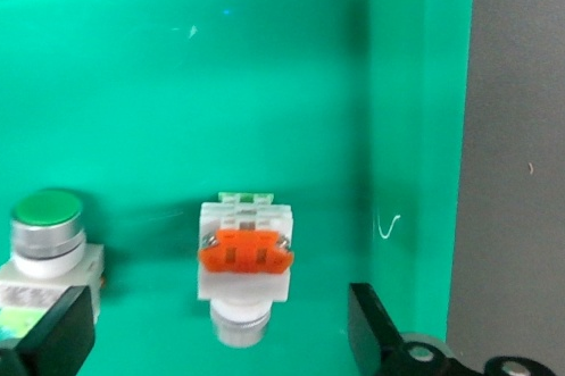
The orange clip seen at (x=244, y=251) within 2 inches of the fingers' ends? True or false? true
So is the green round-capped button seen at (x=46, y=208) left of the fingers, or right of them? left
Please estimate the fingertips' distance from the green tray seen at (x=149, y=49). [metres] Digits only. 0.104
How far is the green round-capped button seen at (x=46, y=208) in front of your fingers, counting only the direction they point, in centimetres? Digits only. 2.2
